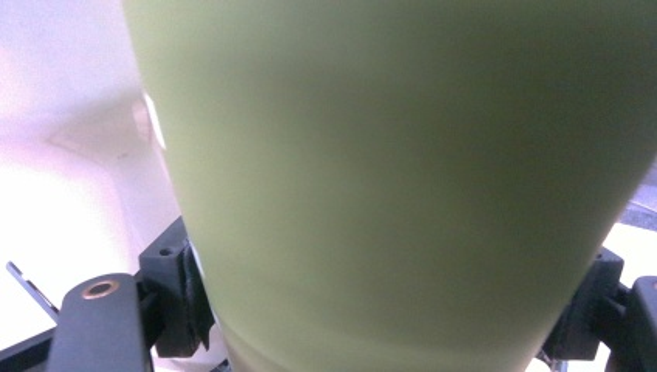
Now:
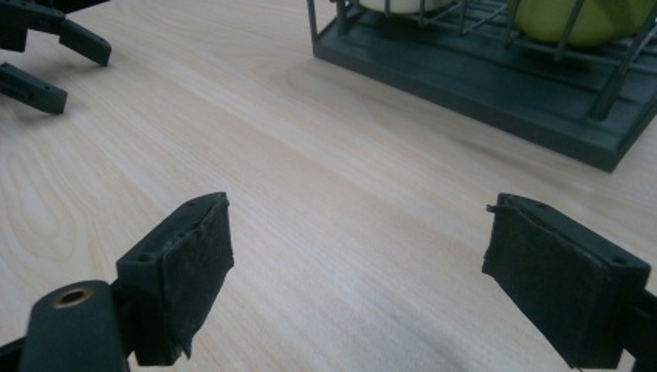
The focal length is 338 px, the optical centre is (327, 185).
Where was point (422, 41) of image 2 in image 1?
out of view
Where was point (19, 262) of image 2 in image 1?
out of view
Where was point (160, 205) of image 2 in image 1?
out of view
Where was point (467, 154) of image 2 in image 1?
out of view
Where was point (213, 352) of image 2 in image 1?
out of view
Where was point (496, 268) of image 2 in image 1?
on the gripper
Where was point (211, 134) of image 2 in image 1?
out of view
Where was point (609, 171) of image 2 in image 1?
out of view
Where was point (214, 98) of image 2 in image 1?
out of view
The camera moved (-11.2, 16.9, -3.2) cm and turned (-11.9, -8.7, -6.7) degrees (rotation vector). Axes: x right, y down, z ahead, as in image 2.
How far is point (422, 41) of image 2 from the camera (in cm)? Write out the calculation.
In image 1: out of view, so can't triangulate
Estimated depth ≈ 24.6 cm
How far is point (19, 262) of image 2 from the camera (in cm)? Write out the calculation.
In image 1: out of view, so can't triangulate
Estimated depth ≈ 17.0 cm
